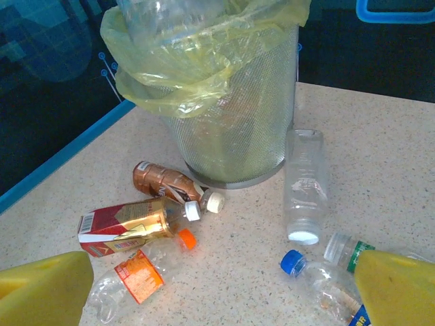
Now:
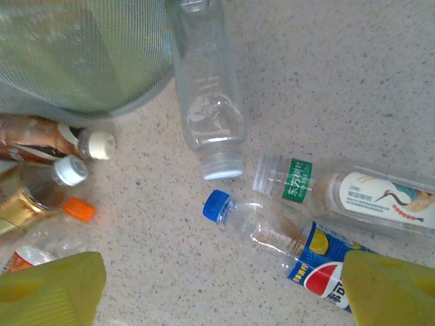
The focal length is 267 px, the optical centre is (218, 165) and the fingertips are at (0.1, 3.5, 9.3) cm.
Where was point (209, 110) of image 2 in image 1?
[305, 188]
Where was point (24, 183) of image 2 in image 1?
[165, 206]
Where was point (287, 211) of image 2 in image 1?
[348, 285]
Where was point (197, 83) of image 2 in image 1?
[300, 170]
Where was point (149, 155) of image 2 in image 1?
[245, 219]
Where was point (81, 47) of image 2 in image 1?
[239, 136]
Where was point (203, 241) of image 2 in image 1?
[272, 293]
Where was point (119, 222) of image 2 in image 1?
[209, 259]
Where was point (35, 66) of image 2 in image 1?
[211, 140]
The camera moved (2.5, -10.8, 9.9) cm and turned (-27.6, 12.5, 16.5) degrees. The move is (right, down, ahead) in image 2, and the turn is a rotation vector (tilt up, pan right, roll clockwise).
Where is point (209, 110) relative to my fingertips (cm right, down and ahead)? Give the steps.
Match in image 1: (305, 188)
Lens distortion: small
With the camera's turn undone = (305, 188) rotated by (27.6, -12.5, -16.5) degrees = (233, 37)
Parallax in y = 37 − 110 = -73 px
Pixels from centre = 37 − 165 = -128 px
Depth = (focal length × move down − pixels from centre × move ahead) ÷ parallax = (267 × (-10.8) − (-128) × 9.9) ÷ (-73) = (-2883.6 − (-1267.2)) ÷ (-73) = -1616.4 ÷ (-73) = 22.1 cm
Right of the camera = (x − centre x) × depth ÷ focal length = (209 − 218) × 22.1 ÷ 267 = -0.7 cm
Down from the camera = (y − centre y) × depth ÷ focal length = (110 − 165) × 22.1 ÷ 267 = -4.6 cm
From the fingertips = (right, down, depth) − fingertips = (-0.7, -4.6, 22.1) − (0.1, 3.5, 9.3) = (-0.8, -8.1, 12.8) cm
Between the fingers? no
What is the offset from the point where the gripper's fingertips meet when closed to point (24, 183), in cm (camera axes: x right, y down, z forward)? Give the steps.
Match in image 1: (165, 206)
Lens distortion: small
With the camera's turn undone = (165, 206) rotated by (27.6, -12.5, -16.5) degrees = (94, 98)
Parallax in y = 98 − 183 = -85 px
Pixels from centre = 98 − 165 = -67 px
Depth = (focal length × move down − pixels from centre × move ahead) ÷ parallax = (267 × (-10.8) − (-67) × 9.9) ÷ (-85) = (-2883.6 − (-663.3)) ÷ (-85) = -2220.3 ÷ (-85) = 26.1 cm
Right of the camera ≈ -19.2 cm
Down from the camera ≈ 1.7 cm
From the fingertips = (right, down, depth) − fingertips = (-19.2, 1.7, 26.1) − (0.1, 3.5, 9.3) = (-19.3, -1.8, 16.8) cm
Between the fingers? no
